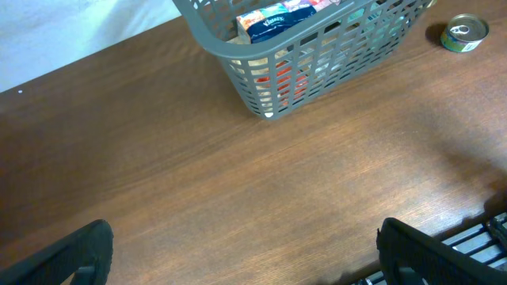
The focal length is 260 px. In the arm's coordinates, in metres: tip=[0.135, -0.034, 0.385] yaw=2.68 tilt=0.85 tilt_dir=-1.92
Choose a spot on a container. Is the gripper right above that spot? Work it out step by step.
Container: pixel (341, 43)
Going straight down, the gripper lands at: (282, 245)
Gap right in the picture ≈ 0.102 m
Gap up in the picture ≈ 0.273 m
Picture right, in the arm's axes = (cos(yaw), sin(yaw)) = (cos(2.68), sin(2.68)) = (-0.895, 0.445)
Picture up, in the arm's axes = (-sin(yaw), cos(yaw)) = (-0.445, -0.895)
Move = gap right × picture right + gap up × picture up = 0.102 × (-0.895, 0.445) + 0.273 × (-0.445, -0.895) = (-0.213, -0.199) m
Target = tip + move = (0.135, -0.034) + (-0.213, -0.199) = (-0.078, -0.233) m
Length of the move = √((-0.213)² + (-0.199)²) = 0.291 m
Lined up (within 0.02 m)? 0.291 ≥ 0.02, so no
